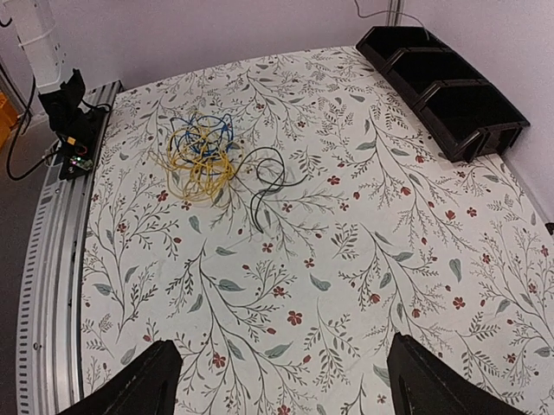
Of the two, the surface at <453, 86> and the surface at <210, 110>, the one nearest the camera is the surface at <453, 86>.
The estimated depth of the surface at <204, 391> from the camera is 10.4 inches.
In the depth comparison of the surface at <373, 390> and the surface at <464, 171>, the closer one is the surface at <373, 390>.
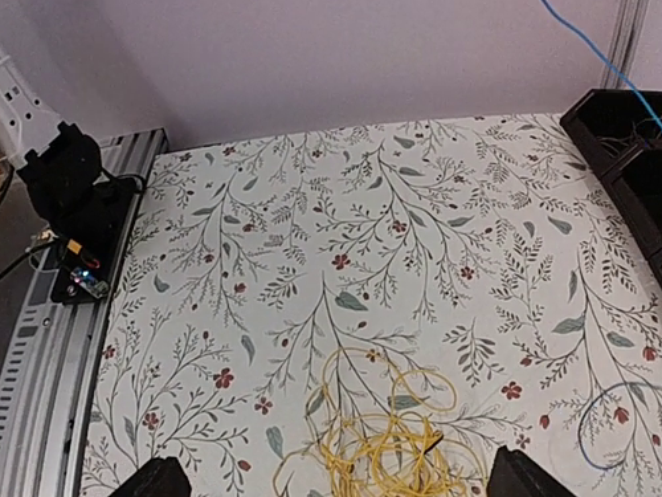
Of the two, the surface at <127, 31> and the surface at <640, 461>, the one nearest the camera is the surface at <640, 461>.
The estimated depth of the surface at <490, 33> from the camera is 22.2 inches.
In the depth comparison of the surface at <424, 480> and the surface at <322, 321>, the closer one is the surface at <424, 480>.
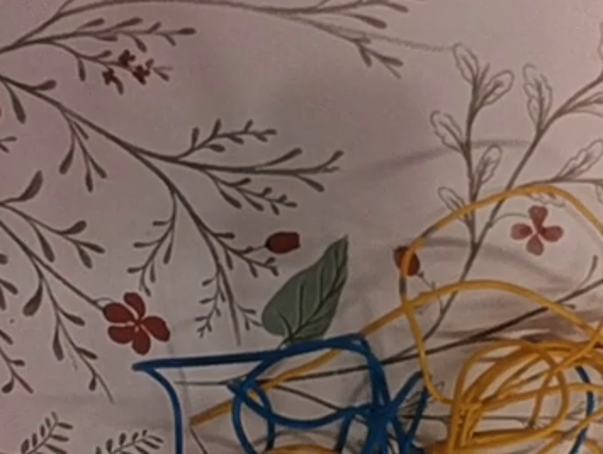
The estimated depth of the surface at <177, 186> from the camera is 5.7 inches.
